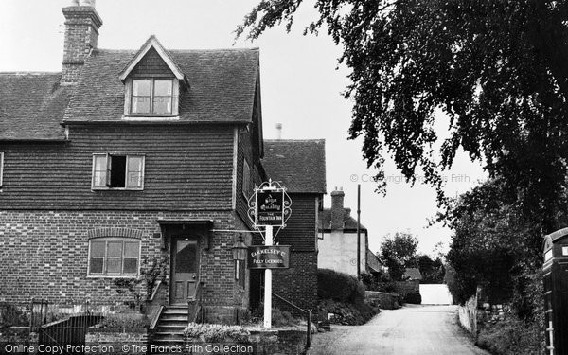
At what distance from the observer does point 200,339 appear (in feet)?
64.3

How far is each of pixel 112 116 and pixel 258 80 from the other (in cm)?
653

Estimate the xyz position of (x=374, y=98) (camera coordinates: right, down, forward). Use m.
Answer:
(1.94, -1.69, 15.37)

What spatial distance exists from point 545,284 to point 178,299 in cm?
1394

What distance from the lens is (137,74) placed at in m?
24.7

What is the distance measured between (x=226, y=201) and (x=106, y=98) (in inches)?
229

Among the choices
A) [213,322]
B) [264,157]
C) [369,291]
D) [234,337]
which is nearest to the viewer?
[234,337]

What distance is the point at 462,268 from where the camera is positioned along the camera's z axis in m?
29.2

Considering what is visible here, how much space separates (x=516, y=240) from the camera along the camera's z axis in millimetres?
21109

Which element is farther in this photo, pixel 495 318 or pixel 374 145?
pixel 495 318

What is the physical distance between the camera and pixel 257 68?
89.9 feet

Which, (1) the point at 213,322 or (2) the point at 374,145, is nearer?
(2) the point at 374,145

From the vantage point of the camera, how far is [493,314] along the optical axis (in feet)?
92.6

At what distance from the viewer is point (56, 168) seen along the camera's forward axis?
24.4 m

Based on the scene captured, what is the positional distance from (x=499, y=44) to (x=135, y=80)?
1498 centimetres

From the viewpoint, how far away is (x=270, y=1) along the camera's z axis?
14125 mm

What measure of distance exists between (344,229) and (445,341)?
96.8ft

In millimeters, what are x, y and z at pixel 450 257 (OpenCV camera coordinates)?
(6940, 3361, 29906)

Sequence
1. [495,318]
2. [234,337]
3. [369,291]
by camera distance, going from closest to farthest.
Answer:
[234,337], [495,318], [369,291]

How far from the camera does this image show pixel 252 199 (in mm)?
24188

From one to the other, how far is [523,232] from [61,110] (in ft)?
54.1

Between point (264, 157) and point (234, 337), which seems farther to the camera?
point (264, 157)

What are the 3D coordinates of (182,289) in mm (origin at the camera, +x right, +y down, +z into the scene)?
(-3398, 3730, 23906)
